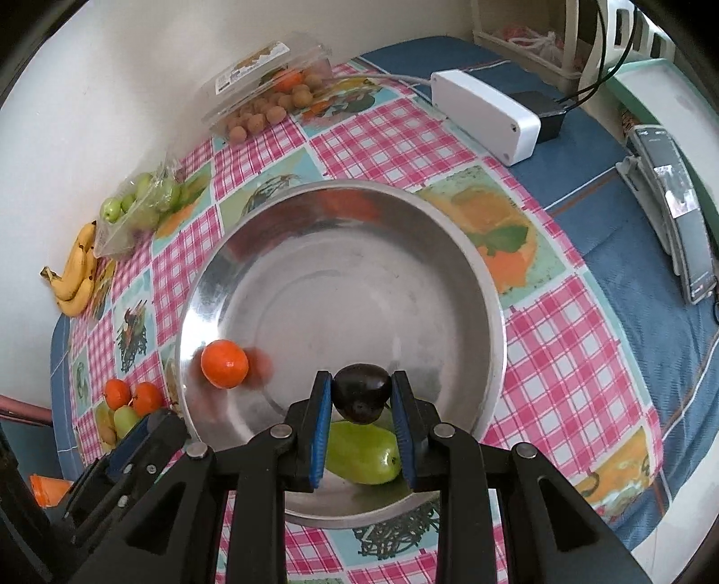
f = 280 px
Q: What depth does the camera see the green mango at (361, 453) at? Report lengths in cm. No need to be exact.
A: 13
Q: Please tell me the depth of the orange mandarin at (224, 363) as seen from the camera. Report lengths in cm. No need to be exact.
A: 17
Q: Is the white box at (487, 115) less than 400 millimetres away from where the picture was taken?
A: yes
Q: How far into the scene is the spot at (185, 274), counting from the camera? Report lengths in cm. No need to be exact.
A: 25
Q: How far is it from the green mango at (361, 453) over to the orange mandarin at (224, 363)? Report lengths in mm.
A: 109
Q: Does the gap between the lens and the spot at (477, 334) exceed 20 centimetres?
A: no
